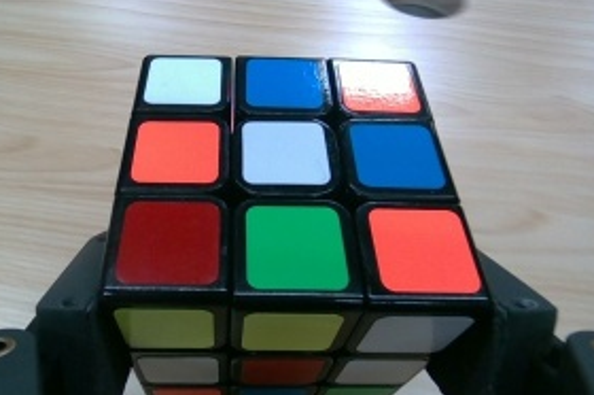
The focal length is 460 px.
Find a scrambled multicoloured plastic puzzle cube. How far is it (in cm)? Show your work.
Position in the image: (293, 275)
Edges: (109, 231), (467, 231)
Size in the image = 467 - 109 = 358 px
True size: about 5.8 cm
Depth = focal length * true size / size in the image = 460 * 5.8 / 358 = 7.5 cm
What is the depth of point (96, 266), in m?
0.080
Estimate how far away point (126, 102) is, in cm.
21.6
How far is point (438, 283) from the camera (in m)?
0.070
